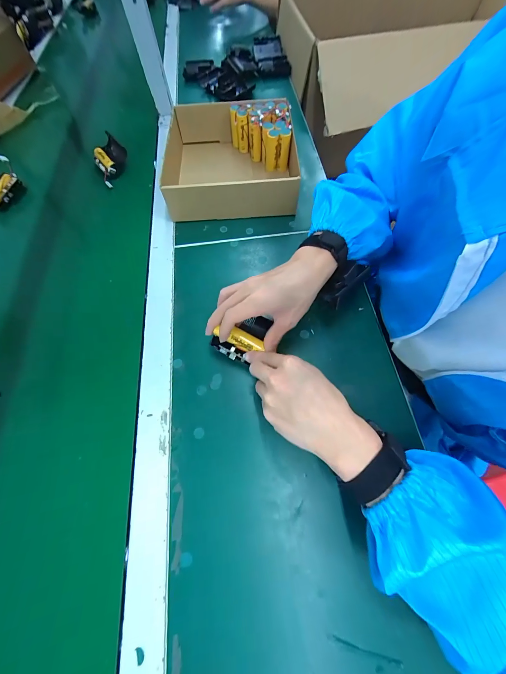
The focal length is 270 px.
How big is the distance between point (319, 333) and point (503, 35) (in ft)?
1.026

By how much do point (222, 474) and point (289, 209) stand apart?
418 mm

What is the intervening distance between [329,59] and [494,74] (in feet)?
1.708

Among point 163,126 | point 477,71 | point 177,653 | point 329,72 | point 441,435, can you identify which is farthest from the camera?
point 163,126

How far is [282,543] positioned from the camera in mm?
306

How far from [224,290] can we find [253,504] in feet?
0.803

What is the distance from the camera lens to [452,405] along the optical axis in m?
0.310

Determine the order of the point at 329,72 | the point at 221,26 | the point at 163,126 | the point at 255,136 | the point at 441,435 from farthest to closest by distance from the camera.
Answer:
1. the point at 221,26
2. the point at 163,126
3. the point at 329,72
4. the point at 255,136
5. the point at 441,435

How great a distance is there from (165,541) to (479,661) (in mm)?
263

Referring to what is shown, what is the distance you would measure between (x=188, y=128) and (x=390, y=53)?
0.458 m

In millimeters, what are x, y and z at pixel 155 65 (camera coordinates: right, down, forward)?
(-203, -566, 495)

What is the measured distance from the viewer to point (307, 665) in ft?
0.891

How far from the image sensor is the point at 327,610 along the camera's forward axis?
285mm

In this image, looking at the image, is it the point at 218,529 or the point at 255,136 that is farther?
the point at 255,136

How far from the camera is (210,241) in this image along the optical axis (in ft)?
1.486

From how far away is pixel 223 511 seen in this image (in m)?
0.312

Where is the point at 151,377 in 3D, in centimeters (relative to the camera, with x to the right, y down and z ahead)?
(-13.9, 5.1, 36.6)

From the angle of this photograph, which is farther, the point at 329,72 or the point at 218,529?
the point at 329,72

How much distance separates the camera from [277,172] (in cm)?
50.4

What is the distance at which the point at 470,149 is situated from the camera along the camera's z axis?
0.643 feet

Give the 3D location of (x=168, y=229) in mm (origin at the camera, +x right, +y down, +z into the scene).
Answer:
(-155, -197, 460)

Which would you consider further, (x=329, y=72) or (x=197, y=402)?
(x=329, y=72)

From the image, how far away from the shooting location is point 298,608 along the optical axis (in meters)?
0.285
